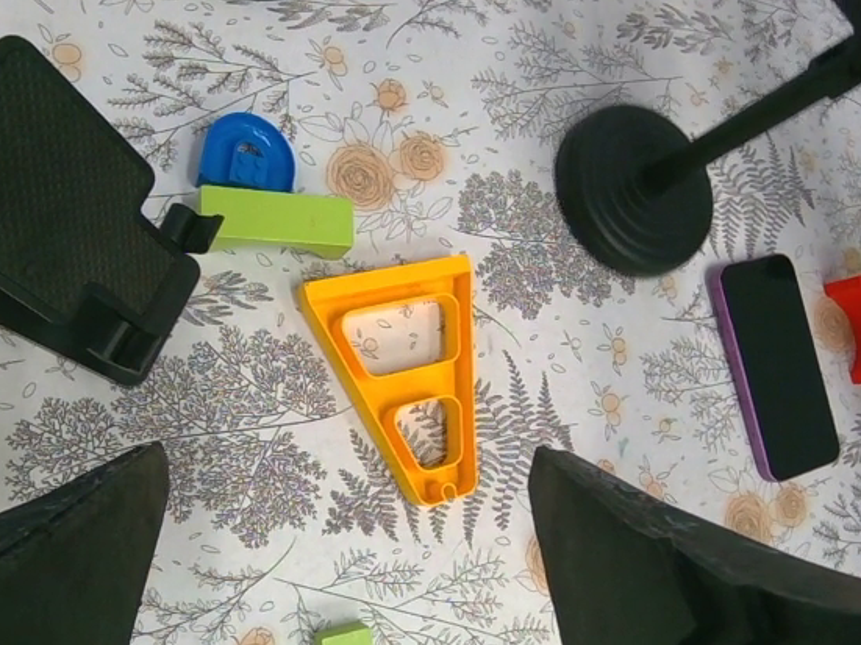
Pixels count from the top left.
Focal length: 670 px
1. From the camera's viewpoint, is the gripper to the left of the green block at pixel [271, 217]? Answer in JSON.
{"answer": false}
2. To place the green block at pixel [271, 217] at the black stand at pixel [630, 166], which direction across the image would it travel, left or right? Answer in JSON.
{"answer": "right"}
3. In the frame, is the black holder at pixel [22, 185] right or left of the jaws? Answer in JSON.
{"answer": "left"}
4. Is the phone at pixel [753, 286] more than 20 cm distant from the gripper fingertips along a straight line? Answer in JSON.
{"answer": true}
5. Compared with the black stand at pixel [630, 166], is the phone down or up in the picture? Answer in JSON.
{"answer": "down"}
6. Taking the black holder at pixel [22, 185] as the reference, is the black stand at pixel [630, 166] farther or closer from the camera's point of view? Answer in JSON.
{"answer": "farther"}
7. Toward the green block at pixel [271, 217]: does the black holder at pixel [22, 185] go closer to the camera or farther from the camera? Answer in JSON.
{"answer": "farther"}
